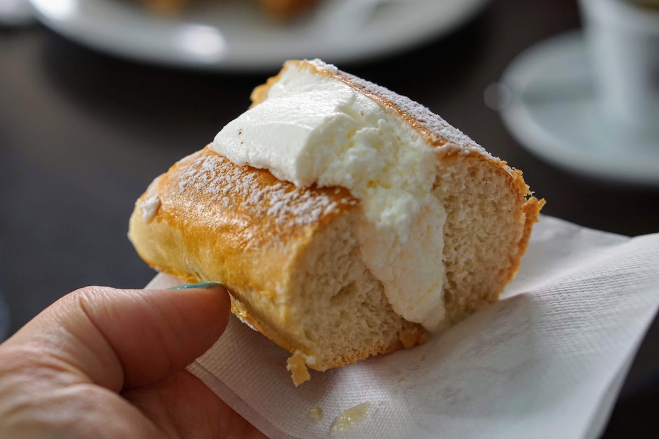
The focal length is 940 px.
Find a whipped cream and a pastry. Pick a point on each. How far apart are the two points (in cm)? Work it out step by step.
Whipped cream: pixel (357, 164), depth ≈ 20.6 cm
Pastry: pixel (339, 218), depth ≈ 20.0 cm
Gap in the image plane ≈ 1.2 cm
Depth gap = 20.6 - 20.0 = 0.6 cm
Distance = √(gap in the image plane² + depth gap²) = √(1.2² + 0.6²) = 1.3 cm
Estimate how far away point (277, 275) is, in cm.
19.9
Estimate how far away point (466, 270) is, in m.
0.229
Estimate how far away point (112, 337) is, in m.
0.202
